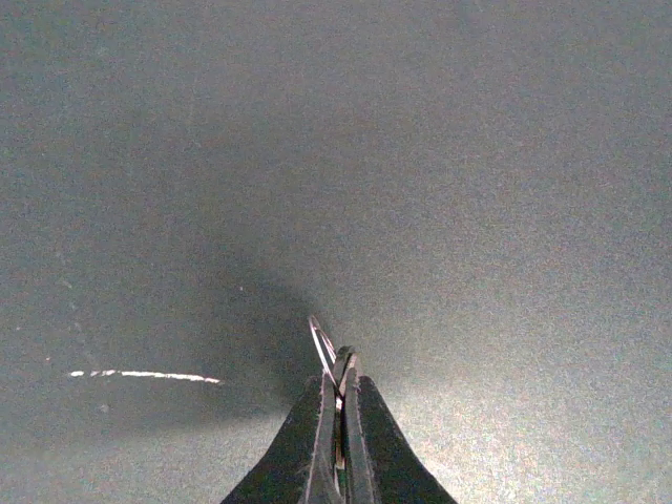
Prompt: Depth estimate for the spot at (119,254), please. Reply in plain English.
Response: I'd say 5 in.

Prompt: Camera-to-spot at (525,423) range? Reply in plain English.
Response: About 5 in.

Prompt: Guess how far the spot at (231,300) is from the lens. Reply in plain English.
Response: Close to 5 in.

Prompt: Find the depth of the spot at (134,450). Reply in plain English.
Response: Roughly 5 in from the viewpoint.

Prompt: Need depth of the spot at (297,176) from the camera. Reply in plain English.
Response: That's 5 in.

